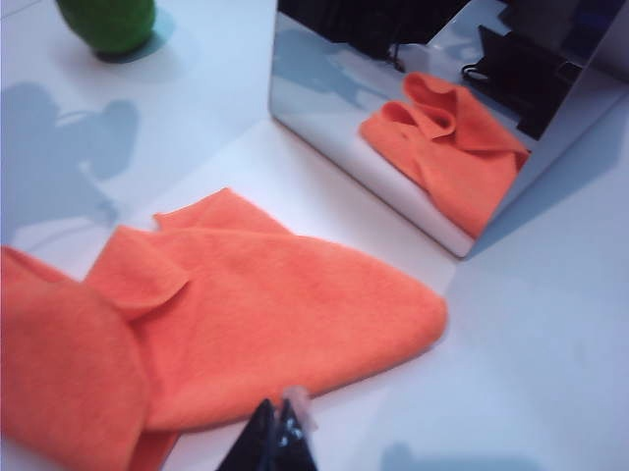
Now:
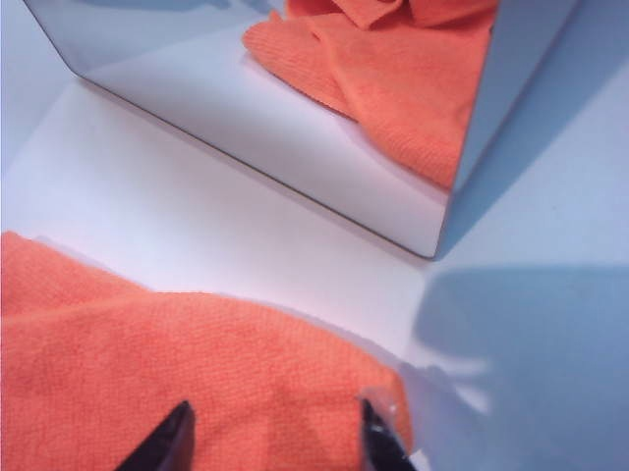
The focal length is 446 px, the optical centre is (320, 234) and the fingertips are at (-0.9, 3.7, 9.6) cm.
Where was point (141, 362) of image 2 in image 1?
[304, 270]
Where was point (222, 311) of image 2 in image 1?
[353, 255]
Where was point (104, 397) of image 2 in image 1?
[278, 284]
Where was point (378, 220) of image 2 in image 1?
[438, 233]
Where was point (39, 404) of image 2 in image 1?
[239, 278]
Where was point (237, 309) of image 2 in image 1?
[361, 256]
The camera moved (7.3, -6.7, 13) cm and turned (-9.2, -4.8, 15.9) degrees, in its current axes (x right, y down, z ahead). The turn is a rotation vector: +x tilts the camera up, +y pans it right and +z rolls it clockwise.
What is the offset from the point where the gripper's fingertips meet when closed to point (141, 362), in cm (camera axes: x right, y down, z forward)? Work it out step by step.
Same point in image 1: (304, 270)
Lens distortion: small
Without the rotation = (304, 270) rotated by (9.2, 4.8, -15.9) degrees = (342, 197)
Parallax in x = 342 − 141 = 201 px
Pixels from centre = 342 − 320 = 22 px
Depth = (focal length × move right − pixels from centre × move ahead) / parallax = (446 × 7.3 − 22 × 13) / 201 = (3255.8 − 286) / 201 = 2969.8 / 201 = 14.8 cm
Right of the camera = (x − centre x) × depth / focal length = (141 − 320) × 14.8 / 446 = -5.9 cm
Down from the camera = (y − centre y) × depth / focal length = (362 − 234) × 14.8 / 446 = 4.2 cm
Offset = (right, down, depth) − fingertips = (-5.9, 4.2, 14.8) − (-0.9, 3.7, 9.6) = (-5.0, 0.5, 5.2) cm
If I closed now, would that point be between the fingertips? no
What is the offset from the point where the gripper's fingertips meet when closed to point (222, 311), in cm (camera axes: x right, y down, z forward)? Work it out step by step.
Same point in image 1: (353, 255)
Lens distortion: small
Without the rotation = (353, 255) rotated by (9.2, 4.8, -15.9) degrees = (385, 169)
Parallax in x = 385 − 222 = 163 px
Pixels from centre = 385 − 320 = 65 px
Depth = (focal length × move right − pixels from centre × move ahead) / parallax = (446 × 7.3 − 65 × 13) / 163 = (3255.8 − 845) / 163 = 2410.8 / 163 = 14.8 cm
Right of the camera = (x − centre x) × depth / focal length = (222 − 320) × 14.8 / 446 = -3.3 cm
Down from the camera = (y − centre y) × depth / focal length = (311 − 234) × 14.8 / 446 = 2.6 cm
Offset = (right, down, depth) − fingertips = (-3.3, 2.6, 14.8) − (-0.9, 3.7, 9.6) = (-2.4, -1.1, 5.2) cm
If I closed now, would that point be between the fingertips? no
